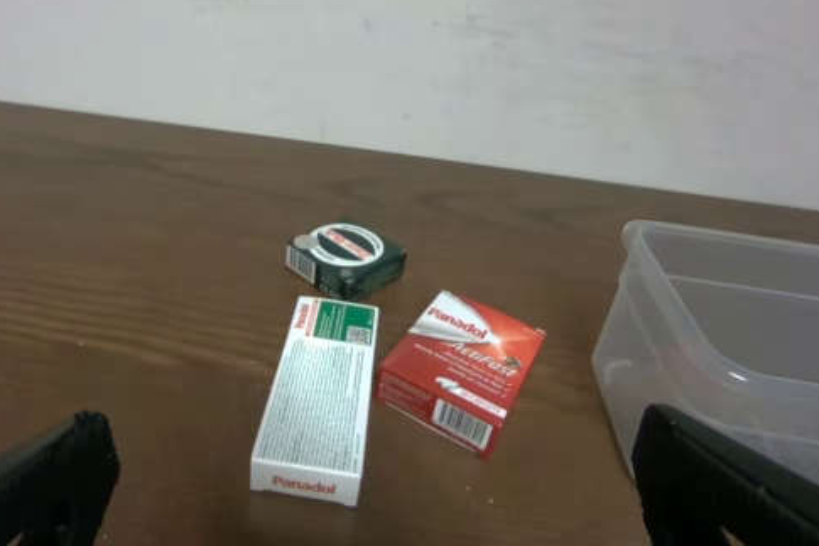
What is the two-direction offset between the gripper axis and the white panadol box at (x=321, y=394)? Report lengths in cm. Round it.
left 2 centimetres; down 12 centimetres
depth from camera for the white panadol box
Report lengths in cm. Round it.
roughly 28 centimetres
